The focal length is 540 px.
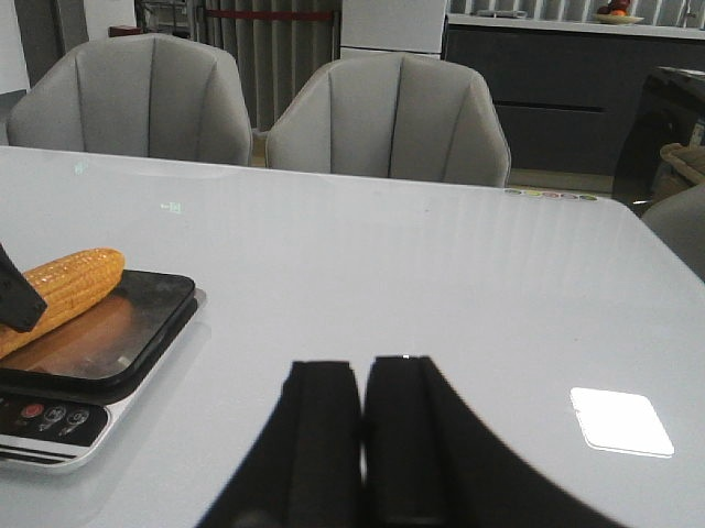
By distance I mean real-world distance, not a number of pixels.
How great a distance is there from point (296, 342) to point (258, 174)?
472 mm

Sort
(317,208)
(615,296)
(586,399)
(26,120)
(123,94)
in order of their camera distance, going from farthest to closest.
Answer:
1. (123,94)
2. (26,120)
3. (317,208)
4. (615,296)
5. (586,399)

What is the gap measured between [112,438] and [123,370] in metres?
0.04

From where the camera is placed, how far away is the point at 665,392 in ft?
1.38

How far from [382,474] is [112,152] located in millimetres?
1253

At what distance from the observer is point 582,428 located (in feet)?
1.25

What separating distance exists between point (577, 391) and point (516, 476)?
14.99 inches

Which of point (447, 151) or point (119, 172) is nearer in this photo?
point (119, 172)

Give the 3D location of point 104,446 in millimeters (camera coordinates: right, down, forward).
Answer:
(-152, 121, 339)

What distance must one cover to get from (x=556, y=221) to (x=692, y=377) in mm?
336

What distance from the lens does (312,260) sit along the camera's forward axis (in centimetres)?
59.4

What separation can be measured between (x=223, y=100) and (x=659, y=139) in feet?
4.98

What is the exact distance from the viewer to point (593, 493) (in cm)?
32.9

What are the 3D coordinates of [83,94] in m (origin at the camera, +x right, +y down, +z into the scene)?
(-0.562, -0.332, 1.156)

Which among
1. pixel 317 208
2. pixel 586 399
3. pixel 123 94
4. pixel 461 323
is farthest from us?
pixel 123 94

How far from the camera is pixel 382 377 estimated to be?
0.11 metres

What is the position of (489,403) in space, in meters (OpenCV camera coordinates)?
(0.102, 0.111, 0.397)

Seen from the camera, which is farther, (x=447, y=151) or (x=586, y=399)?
(x=447, y=151)

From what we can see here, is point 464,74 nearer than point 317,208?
No

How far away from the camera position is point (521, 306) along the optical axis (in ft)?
1.74

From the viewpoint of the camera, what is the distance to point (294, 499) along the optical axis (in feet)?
0.24

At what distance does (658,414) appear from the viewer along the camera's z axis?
0.40 metres

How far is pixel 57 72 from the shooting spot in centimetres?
112.9
